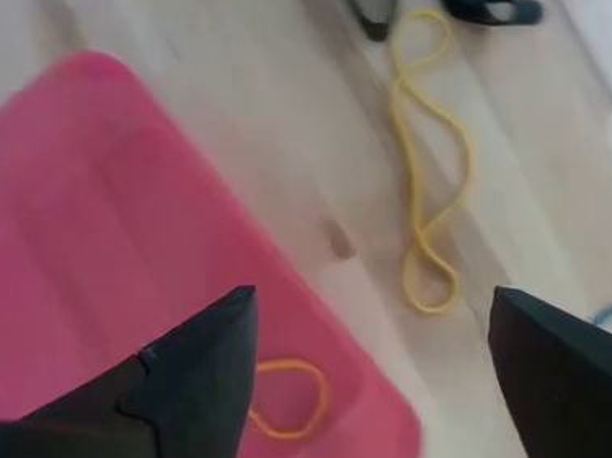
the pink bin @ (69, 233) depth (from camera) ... 0.24 m.
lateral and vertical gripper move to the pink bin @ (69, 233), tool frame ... Left by 0.13 m, down by 0.03 m.
